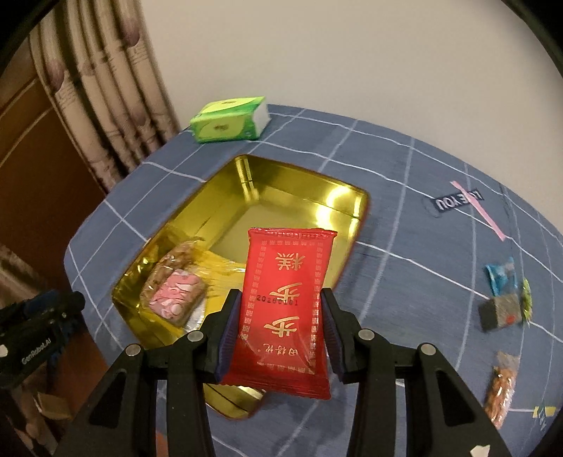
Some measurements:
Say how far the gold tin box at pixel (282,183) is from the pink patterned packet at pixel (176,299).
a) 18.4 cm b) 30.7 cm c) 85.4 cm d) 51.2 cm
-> a)
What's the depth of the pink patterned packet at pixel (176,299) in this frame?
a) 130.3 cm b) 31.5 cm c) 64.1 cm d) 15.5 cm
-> d)
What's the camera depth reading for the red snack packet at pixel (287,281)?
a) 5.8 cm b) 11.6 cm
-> b)
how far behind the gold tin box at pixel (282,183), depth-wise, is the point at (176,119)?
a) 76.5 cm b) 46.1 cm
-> b)
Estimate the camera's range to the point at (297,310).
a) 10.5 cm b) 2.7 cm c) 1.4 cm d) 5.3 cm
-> a)
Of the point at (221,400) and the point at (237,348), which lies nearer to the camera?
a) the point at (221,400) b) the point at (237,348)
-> b)
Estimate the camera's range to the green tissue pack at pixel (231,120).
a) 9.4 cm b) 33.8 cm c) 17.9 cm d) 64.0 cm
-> b)
